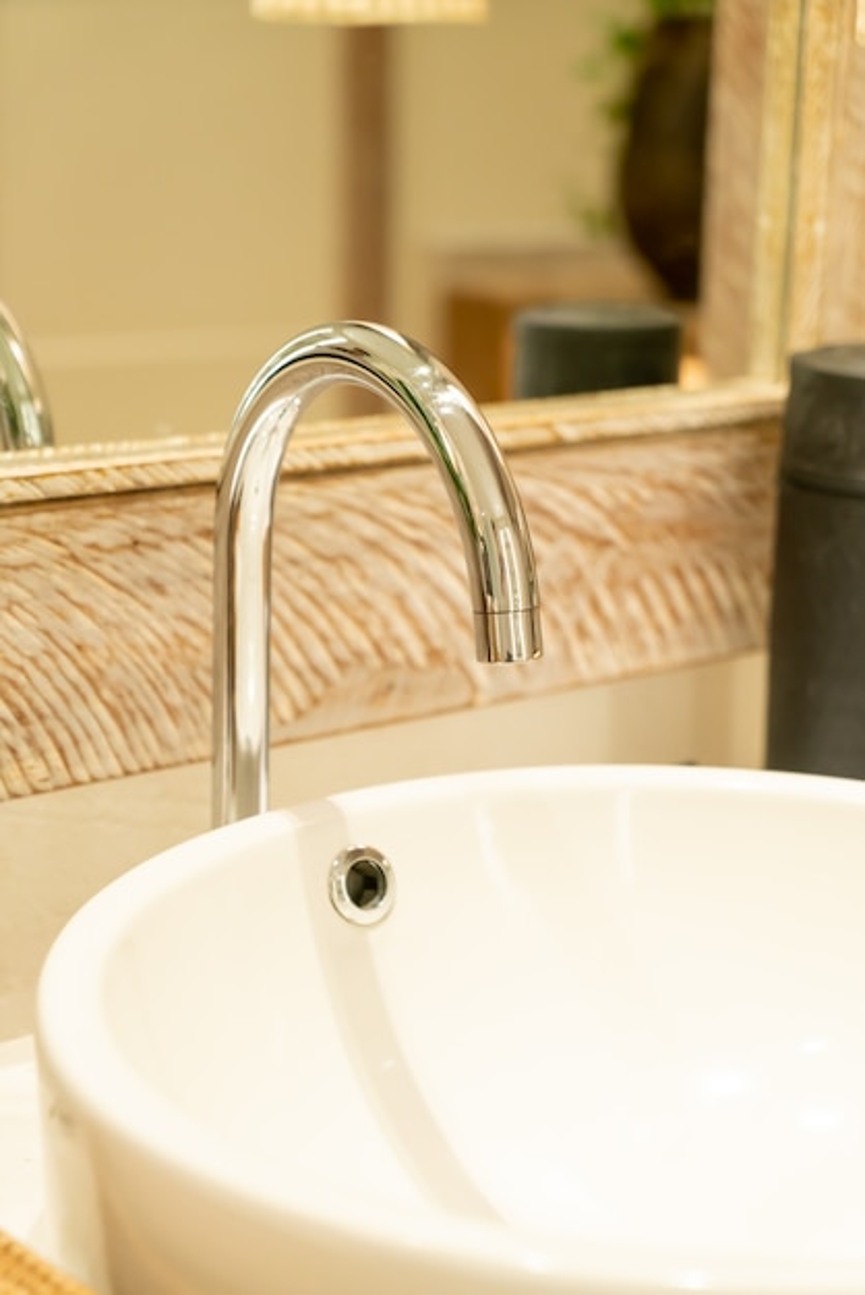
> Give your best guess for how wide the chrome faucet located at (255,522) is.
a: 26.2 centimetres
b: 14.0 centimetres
b
